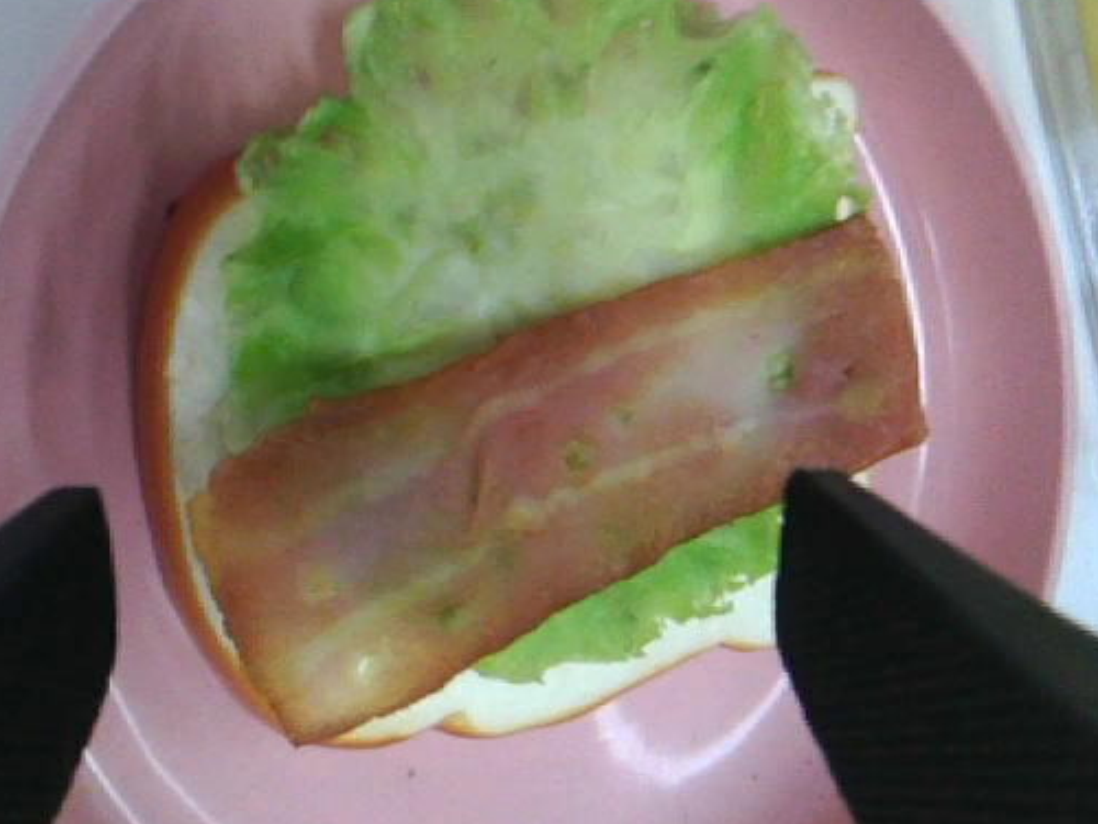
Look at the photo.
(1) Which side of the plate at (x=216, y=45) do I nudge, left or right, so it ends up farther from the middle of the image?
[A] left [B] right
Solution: B
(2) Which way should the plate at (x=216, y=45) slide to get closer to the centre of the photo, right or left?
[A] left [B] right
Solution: B
